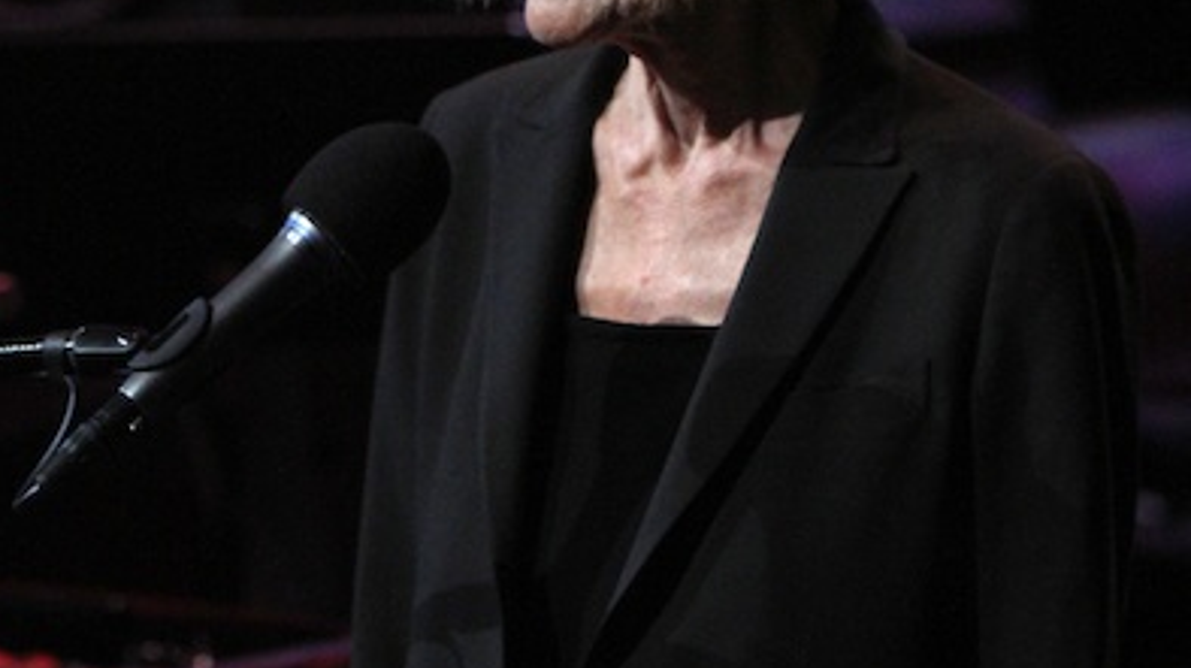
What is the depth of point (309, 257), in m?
4.64
